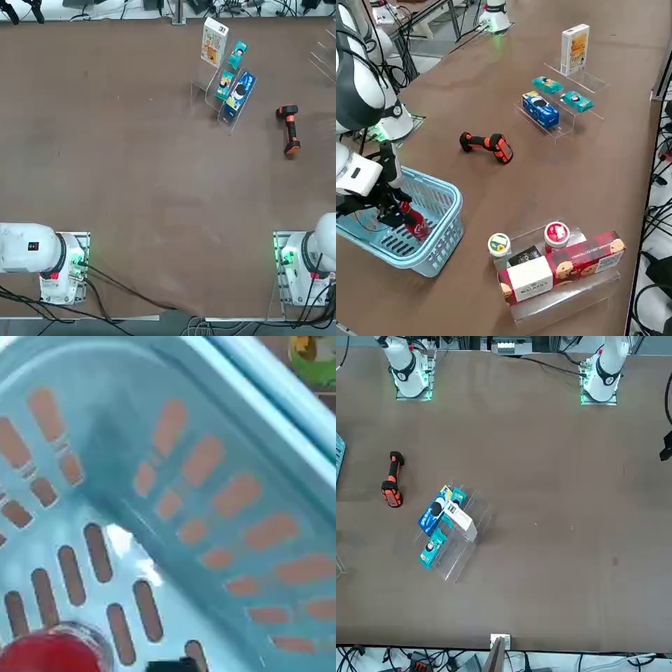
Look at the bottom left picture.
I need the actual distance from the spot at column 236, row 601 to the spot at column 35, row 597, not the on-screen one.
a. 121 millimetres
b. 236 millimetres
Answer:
a
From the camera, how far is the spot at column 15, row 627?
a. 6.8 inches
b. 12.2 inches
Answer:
b
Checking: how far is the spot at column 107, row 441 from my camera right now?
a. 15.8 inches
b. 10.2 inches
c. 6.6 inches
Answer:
b
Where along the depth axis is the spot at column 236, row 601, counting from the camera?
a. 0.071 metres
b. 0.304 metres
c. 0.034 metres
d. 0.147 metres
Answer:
b
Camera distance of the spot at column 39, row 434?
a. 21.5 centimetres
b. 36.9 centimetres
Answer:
a
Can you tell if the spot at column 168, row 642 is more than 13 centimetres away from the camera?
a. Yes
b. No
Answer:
a
